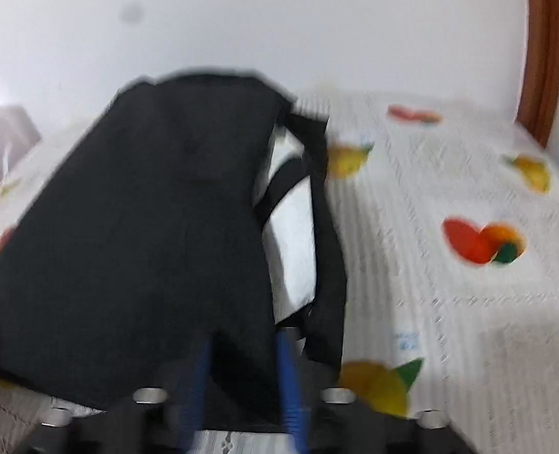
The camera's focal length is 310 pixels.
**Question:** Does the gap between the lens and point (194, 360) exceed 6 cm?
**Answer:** yes

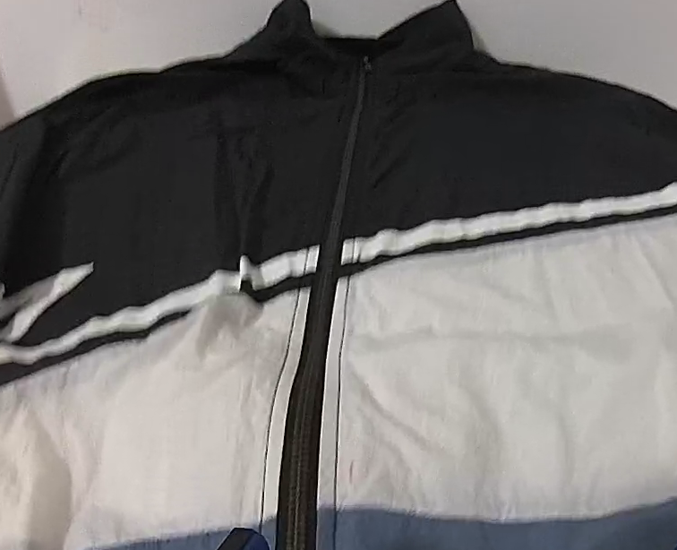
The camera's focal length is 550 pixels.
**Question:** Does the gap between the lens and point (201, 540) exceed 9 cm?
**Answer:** yes

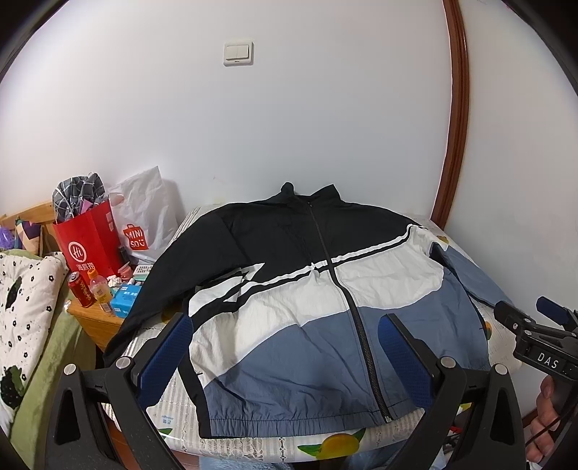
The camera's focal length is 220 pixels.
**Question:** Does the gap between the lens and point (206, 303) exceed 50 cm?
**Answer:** no

